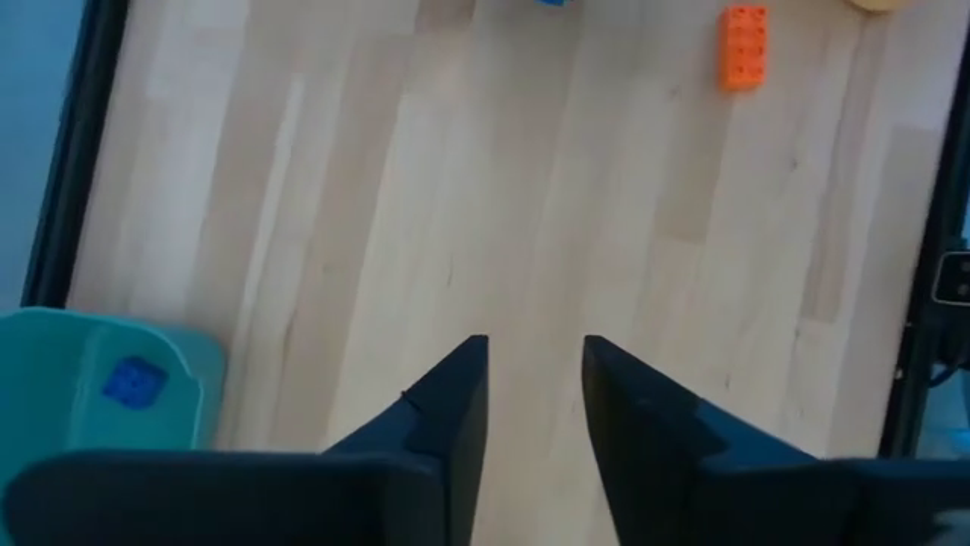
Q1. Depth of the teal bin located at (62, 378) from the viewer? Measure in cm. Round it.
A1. The teal bin located at (62, 378) sits about 39cm away.

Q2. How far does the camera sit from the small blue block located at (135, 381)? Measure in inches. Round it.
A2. Approximately 15in.

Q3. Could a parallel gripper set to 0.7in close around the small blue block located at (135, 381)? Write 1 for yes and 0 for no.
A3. 0

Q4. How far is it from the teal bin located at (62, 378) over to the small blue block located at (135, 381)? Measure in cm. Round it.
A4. ~6cm

